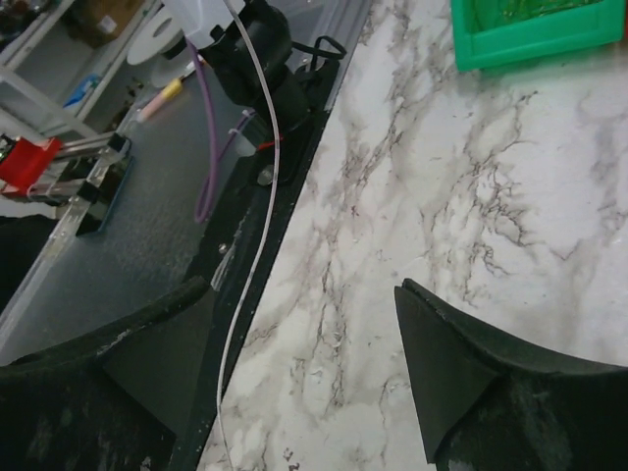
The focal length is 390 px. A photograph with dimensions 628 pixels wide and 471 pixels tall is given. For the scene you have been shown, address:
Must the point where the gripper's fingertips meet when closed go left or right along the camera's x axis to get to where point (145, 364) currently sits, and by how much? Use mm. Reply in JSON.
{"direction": "left", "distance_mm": 37}

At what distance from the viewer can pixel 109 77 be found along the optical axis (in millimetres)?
1919

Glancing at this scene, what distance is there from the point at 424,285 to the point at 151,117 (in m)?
0.690

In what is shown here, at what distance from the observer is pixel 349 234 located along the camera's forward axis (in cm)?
36.1

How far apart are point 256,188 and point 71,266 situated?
1.296 feet

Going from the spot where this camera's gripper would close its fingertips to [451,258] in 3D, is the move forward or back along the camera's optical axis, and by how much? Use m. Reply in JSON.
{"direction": "forward", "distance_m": 0.147}

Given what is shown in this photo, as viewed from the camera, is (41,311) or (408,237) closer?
(408,237)

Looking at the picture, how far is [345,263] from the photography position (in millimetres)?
347

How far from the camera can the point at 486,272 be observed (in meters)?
0.277

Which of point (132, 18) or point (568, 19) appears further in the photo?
point (132, 18)

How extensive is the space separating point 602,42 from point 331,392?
33.9 centimetres

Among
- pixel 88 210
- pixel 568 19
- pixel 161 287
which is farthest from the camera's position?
pixel 88 210

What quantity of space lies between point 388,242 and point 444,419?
247 millimetres

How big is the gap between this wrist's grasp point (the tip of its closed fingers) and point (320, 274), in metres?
0.208

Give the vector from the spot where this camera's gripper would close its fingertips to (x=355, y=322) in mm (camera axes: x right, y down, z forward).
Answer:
(37, 49, 164)

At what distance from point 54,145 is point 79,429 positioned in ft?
3.457

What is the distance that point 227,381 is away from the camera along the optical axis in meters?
0.353

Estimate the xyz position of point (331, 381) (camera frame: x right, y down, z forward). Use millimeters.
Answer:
(11, 112, 300)

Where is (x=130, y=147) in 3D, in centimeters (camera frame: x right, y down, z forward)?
(-36.6, -17.8, 75.1)

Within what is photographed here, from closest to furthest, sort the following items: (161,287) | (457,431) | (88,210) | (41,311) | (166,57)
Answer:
1. (457,431)
2. (161,287)
3. (41,311)
4. (88,210)
5. (166,57)

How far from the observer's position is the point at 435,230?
12.42 inches

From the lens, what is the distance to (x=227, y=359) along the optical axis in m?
0.365

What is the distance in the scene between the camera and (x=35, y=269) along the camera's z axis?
2.324ft

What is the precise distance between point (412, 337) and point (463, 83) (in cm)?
33.3

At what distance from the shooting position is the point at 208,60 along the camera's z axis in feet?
1.275

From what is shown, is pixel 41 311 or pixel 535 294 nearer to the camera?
pixel 535 294

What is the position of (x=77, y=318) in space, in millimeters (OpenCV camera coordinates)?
(-344, 115, 545)
